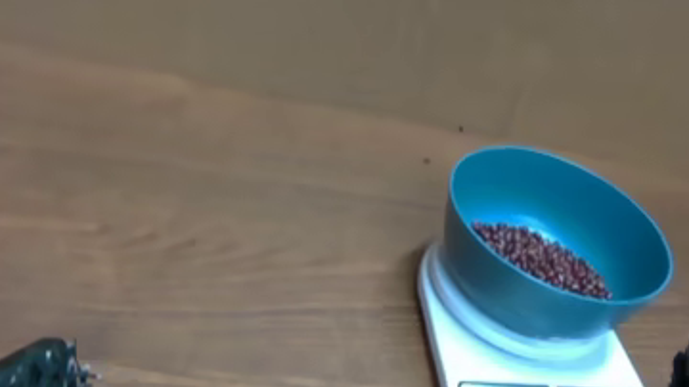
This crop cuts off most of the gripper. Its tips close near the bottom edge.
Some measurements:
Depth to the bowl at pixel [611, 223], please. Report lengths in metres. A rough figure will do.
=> 0.50
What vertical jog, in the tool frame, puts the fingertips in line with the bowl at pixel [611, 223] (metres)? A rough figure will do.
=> down by 0.20
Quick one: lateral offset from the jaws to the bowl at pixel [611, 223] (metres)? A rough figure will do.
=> right by 0.18
